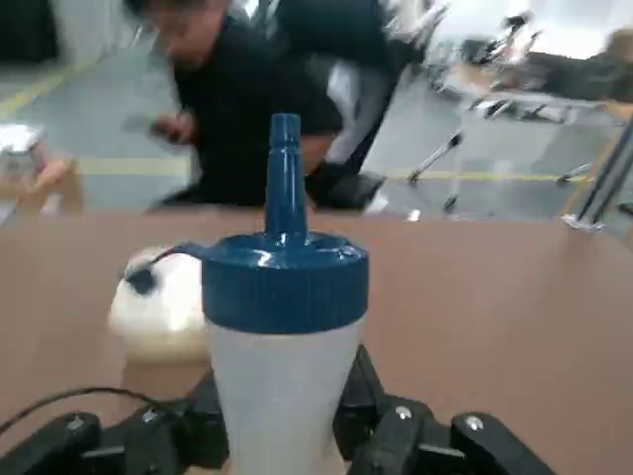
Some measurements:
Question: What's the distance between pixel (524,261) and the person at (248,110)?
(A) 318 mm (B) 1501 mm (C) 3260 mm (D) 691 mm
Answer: (D) 691 mm

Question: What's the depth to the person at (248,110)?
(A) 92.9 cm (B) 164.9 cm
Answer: (A) 92.9 cm

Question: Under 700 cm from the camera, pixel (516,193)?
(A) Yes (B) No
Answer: (A) Yes

